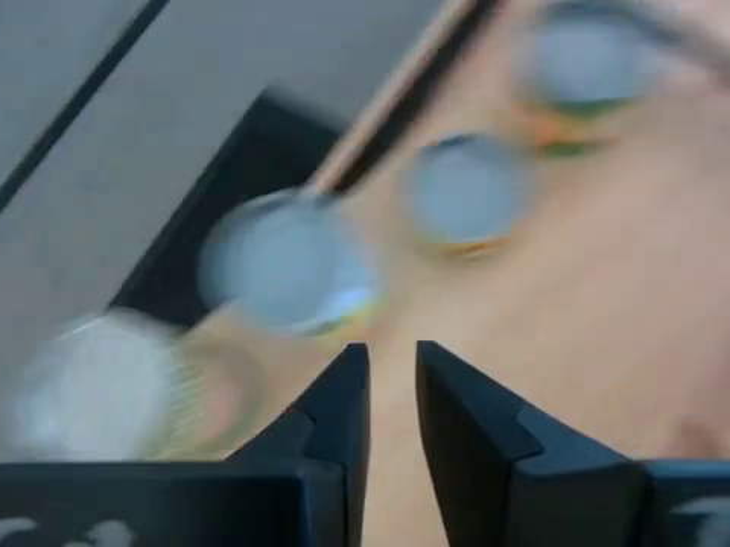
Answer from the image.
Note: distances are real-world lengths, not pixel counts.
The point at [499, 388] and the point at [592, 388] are 21 cm apart.
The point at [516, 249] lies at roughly 29 cm from the camera.
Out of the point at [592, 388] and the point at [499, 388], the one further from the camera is the point at [592, 388].
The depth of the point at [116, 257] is 140 cm.
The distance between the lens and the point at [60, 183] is 151 cm.
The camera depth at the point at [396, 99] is 48 cm.
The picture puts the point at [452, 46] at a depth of 48 cm.
